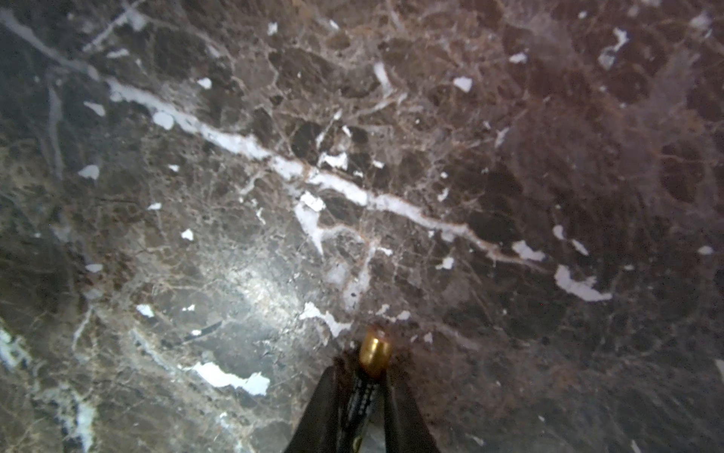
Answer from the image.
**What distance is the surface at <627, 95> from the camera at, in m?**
Somewhere near 0.087 meters.

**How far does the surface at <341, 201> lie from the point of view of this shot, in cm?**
9.4 centimeters.

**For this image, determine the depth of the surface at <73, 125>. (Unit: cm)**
The camera is 9.9 centimeters from the surface at <73, 125>.

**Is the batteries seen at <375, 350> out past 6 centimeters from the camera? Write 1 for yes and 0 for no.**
1

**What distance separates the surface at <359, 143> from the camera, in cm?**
It's about 9.3 centimeters away.

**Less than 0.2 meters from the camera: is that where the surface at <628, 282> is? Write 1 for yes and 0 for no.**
1

